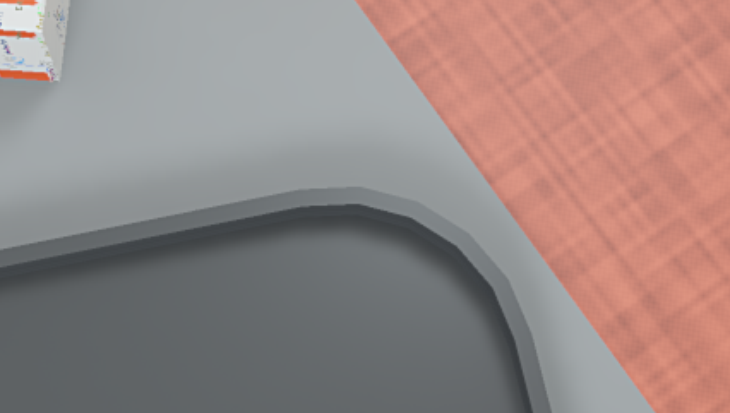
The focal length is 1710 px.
I'd like the distance from the camera to pixel column 434, row 223. (Unit: mm) Reply in plain English.
That's 485mm.
what is distance of pixel column 263, row 367 to the camera
(Unit: mm) Reply in plain English.
I'd estimate 483mm.
Tell me the distance from the viewpoint to pixel column 458, row 302. (Unit: mm) Reply in plain English.
About 491mm from the camera.
